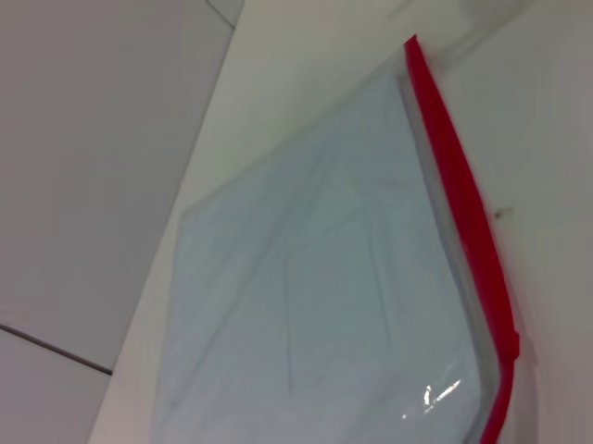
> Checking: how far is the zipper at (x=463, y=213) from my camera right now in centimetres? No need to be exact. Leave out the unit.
27
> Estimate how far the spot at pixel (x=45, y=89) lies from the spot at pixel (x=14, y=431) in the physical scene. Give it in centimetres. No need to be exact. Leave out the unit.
28
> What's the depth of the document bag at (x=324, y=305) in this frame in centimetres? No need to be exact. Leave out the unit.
31
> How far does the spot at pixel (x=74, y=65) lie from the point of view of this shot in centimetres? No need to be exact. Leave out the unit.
53
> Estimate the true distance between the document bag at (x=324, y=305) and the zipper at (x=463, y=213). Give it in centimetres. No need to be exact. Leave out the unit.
9
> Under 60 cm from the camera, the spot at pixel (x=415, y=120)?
Yes.
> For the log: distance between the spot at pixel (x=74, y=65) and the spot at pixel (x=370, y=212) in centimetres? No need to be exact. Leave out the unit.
35
